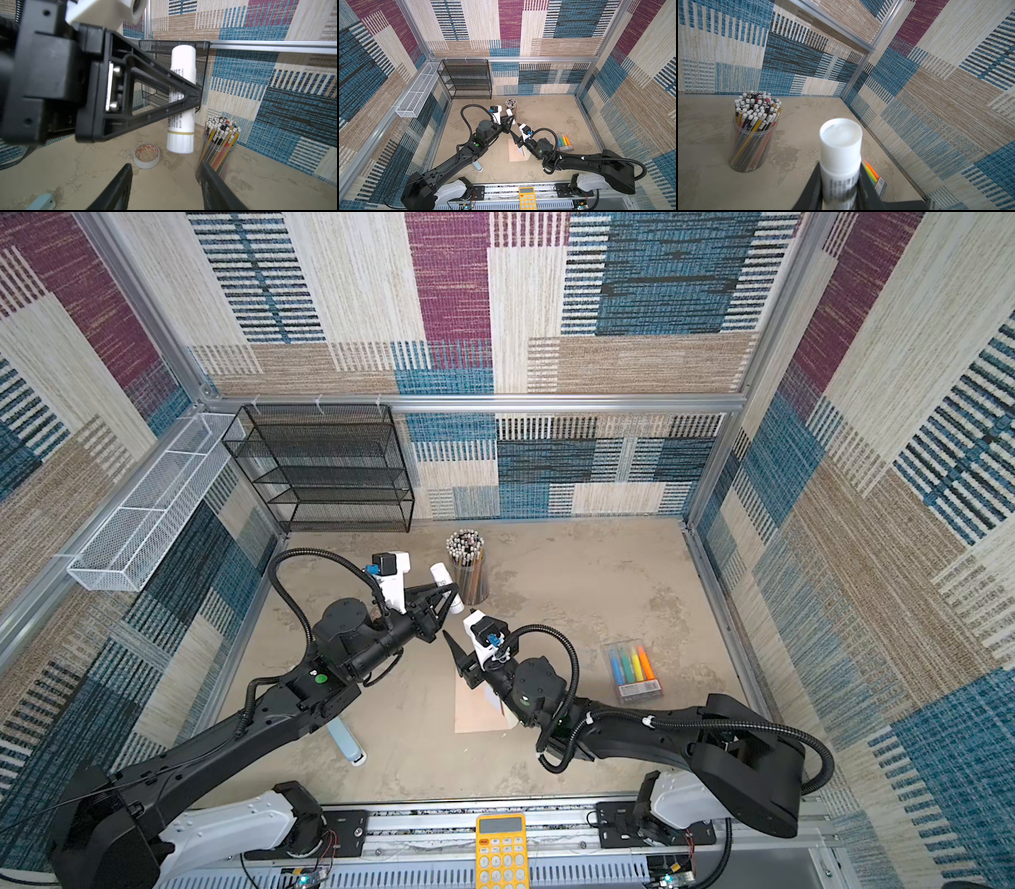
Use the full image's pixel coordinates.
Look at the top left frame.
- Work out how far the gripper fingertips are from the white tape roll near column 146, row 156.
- Close to 14 inches.
